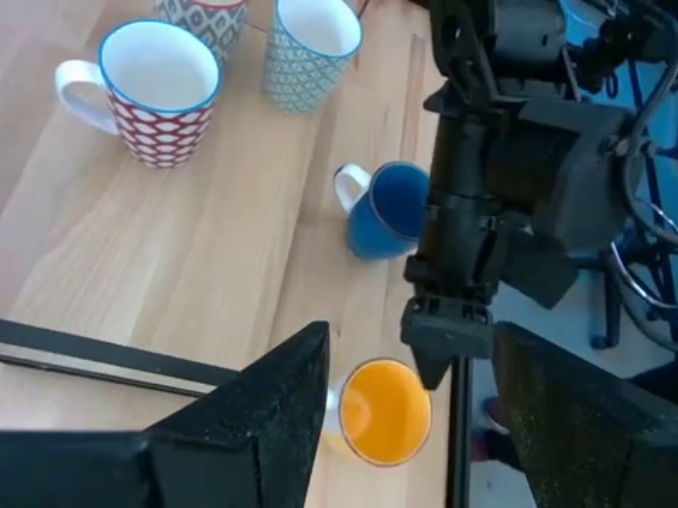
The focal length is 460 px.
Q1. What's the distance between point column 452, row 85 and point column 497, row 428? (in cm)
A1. 41 cm

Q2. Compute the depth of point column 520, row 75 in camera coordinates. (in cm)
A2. 27 cm

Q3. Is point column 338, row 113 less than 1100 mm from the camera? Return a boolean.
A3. True

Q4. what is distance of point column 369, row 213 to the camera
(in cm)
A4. 45 cm

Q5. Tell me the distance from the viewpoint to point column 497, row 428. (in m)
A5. 0.52 m

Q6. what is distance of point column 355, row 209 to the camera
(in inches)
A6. 19 in

